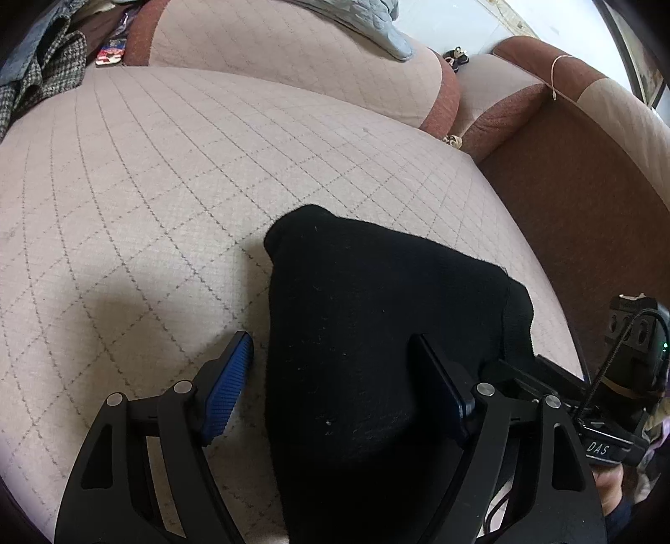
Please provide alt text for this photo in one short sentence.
Black gripper jaws reach towards a folded black cloth on a pale quilted sofa with brown trim.
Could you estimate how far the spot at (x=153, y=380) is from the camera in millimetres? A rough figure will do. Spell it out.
ninety millimetres
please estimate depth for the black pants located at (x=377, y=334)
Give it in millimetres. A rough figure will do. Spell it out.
one hundred five millimetres
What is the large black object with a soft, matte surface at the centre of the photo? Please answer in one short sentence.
It is a folded piece of black fabric, possibly a garment.
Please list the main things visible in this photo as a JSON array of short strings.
["sofa with quilted upholstery", "folded black fabric", "black gripper jaws", "black device with a cable", "grey quilted fabric", "checked fabric", "part of a hand"]
